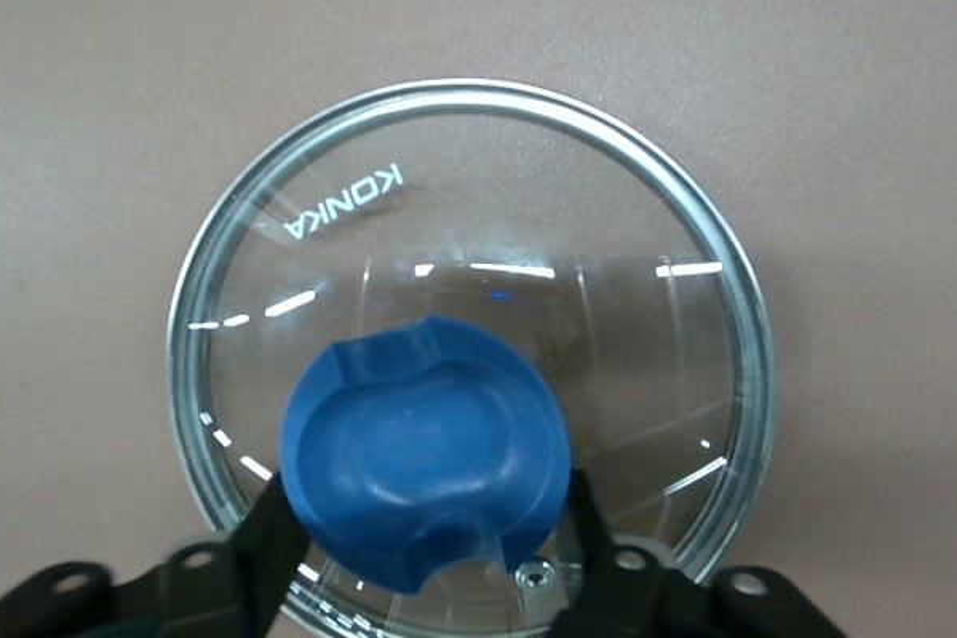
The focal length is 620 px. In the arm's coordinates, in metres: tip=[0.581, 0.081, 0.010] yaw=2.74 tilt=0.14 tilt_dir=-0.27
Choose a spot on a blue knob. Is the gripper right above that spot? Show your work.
Blue knob: at (425, 445)
Spot straight below the gripper: (432, 495)
Error right in the image ≈ 0.005 m
Error up in the image ≈ 0.027 m
Image right, in the arm's axes = (cos(yaw), sin(yaw)) = (cos(2.74), sin(2.74)) = (-0.920, 0.391)
Image up, in the arm's axes = (-sin(yaw), cos(yaw)) = (-0.391, -0.920)
Move = error right × image right + error up × image up = 0.005 × (-0.920, 0.391) + 0.027 × (-0.391, -0.920) = (-0.015, -0.023) m
Target = tip + move = (0.581, 0.081) + (-0.015, -0.023) = (0.566, 0.058) m
Length of the move = √((-0.015)² + (-0.023)²) = 0.027 m
Lined up (within 0.02 m)? 0.027 ≥ 0.02, so no
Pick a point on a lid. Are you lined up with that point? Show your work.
Lid: at (500, 207)
Spot straight below the gripper: (432, 495)
Error right in the image ≈ 0.017 m
Error up in the image ≈ 0.076 m
Image right, in the arm's axes = (cos(yaw), sin(yaw)) = (cos(2.74), sin(2.74)) = (-0.920, 0.391)
Image up, in the arm's axes = (-sin(yaw), cos(yaw)) = (-0.391, -0.920)
Move = error right × image right + error up × image up = 0.017 × (-0.920, 0.391) + 0.076 × (-0.391, -0.920) = (-0.045, -0.063) m
Target = tip + move = (0.581, 0.081) + (-0.045, -0.063) = (0.536, 0.018) m
Length of the move = √((-0.045)² + (-0.063)²) = 0.077 m
Lined up (within 0.02 m)? 0.077 ≥ 0.02, so no
